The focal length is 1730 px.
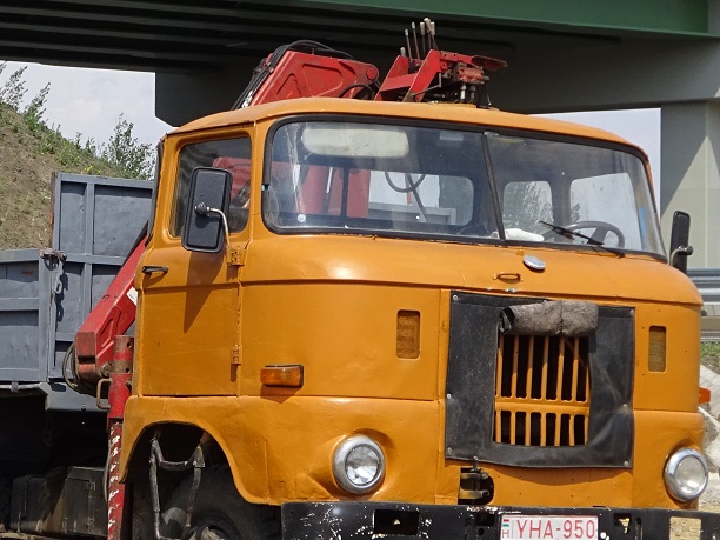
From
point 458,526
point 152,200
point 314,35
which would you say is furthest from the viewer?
point 314,35

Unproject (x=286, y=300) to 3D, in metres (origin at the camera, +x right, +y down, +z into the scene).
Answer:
(-0.33, 0.14, 7.76)

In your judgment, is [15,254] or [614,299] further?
[15,254]

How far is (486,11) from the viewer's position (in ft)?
106

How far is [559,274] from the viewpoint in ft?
26.4

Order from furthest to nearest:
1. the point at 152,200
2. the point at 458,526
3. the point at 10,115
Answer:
the point at 10,115
the point at 152,200
the point at 458,526

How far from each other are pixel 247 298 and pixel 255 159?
68cm

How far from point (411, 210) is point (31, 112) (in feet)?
75.1

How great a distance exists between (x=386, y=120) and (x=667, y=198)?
30.3 m

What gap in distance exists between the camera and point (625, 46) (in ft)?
119

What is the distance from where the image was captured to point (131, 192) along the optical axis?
985 cm

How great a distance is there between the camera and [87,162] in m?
28.7

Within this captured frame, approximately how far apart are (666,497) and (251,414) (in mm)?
2047

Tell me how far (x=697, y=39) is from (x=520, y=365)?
93.4 feet

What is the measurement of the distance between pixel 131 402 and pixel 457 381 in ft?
6.13

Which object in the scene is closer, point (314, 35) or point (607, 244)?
point (607, 244)

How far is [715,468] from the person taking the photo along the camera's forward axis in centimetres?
1741

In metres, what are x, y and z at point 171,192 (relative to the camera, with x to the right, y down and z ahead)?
(-0.97, -0.40, 8.83)

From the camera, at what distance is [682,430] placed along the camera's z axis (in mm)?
8346

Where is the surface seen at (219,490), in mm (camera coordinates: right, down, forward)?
(-662, 1037, 8114)

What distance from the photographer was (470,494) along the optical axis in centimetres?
772

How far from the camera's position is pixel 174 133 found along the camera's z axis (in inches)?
349

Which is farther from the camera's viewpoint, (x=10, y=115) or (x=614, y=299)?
(x=10, y=115)
